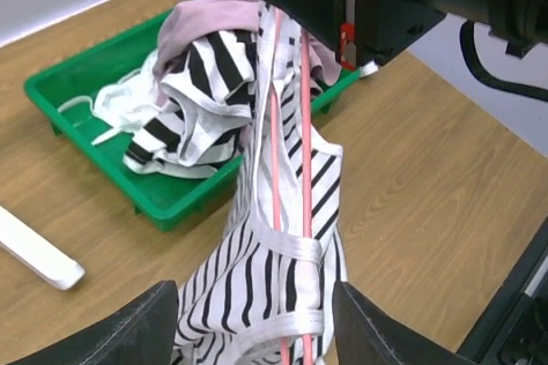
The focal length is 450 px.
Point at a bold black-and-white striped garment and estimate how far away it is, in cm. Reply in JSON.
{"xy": [209, 86], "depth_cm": 49.1}
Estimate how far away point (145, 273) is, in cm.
50.6
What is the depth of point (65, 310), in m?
0.471
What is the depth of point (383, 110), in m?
0.698
